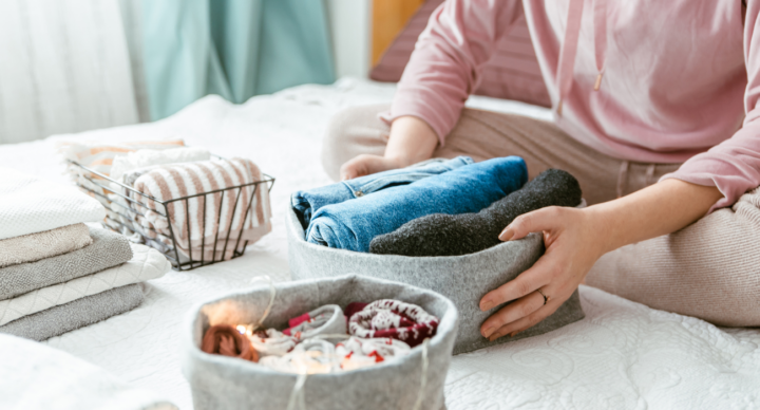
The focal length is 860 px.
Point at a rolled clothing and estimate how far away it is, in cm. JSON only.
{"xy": [416, 203], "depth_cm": 98.3}
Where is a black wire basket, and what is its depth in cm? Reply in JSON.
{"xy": [168, 242], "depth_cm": 109.7}
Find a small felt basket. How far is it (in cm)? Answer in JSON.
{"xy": [434, 277], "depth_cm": 88.6}
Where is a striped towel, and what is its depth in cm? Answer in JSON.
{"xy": [206, 208], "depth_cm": 110.5}
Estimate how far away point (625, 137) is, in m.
1.32
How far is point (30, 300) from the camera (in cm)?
91.5
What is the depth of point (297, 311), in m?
0.76
